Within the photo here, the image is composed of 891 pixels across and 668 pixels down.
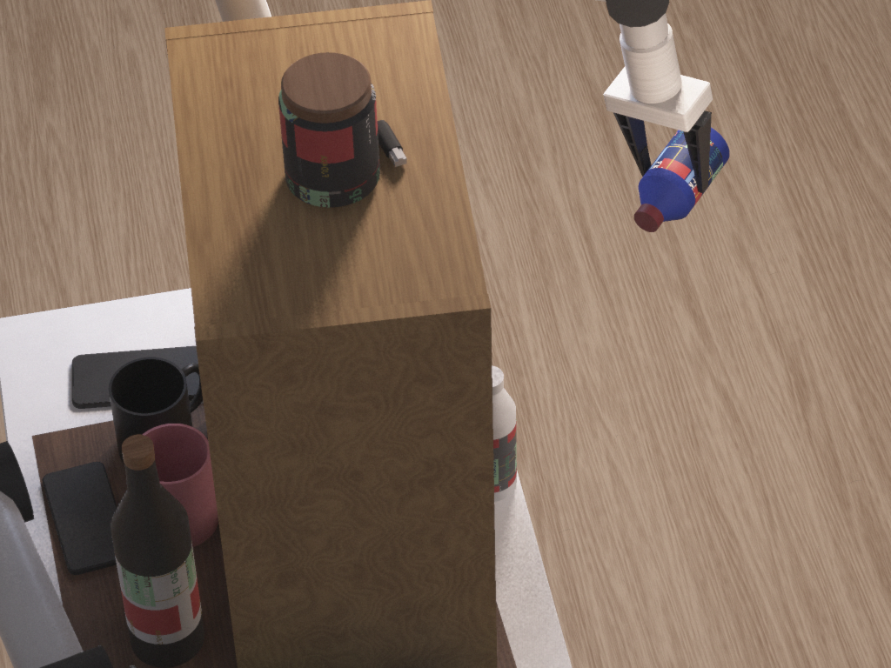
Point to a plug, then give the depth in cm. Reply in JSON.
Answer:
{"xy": [390, 143], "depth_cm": 261.5}

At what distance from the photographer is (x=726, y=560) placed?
3.82m

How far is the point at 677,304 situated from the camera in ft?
13.55

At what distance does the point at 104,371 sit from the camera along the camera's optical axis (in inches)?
125.76

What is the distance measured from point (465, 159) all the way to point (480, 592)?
1641mm

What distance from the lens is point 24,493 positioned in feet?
8.64

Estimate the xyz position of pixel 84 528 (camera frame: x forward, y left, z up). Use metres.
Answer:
(3.044, 0.379, -0.205)

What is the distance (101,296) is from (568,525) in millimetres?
791

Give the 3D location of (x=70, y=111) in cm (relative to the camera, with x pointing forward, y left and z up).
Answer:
(443.4, 57.4, 34.1)

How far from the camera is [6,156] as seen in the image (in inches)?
172.07

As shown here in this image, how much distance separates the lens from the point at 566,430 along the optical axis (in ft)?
13.04

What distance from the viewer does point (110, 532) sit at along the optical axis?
3.04 m

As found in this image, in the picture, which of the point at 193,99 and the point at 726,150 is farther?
the point at 726,150

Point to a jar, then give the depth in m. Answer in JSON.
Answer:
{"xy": [329, 130], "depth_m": 2.503}

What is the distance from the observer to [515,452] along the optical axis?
303.8 cm

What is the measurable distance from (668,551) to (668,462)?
153 mm

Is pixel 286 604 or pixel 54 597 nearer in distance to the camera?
pixel 54 597

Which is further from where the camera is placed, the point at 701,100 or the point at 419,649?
the point at 701,100

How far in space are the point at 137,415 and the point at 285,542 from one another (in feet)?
1.31
